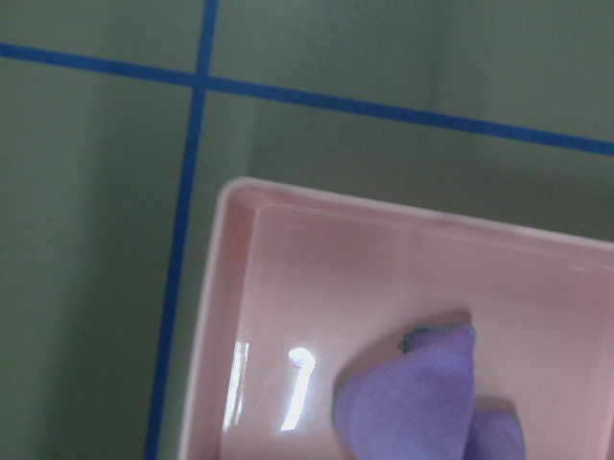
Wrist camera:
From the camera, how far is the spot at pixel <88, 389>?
13.4 in
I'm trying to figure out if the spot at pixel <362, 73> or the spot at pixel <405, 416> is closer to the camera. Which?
the spot at pixel <405, 416>
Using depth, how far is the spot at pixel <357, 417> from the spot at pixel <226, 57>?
10.8 in
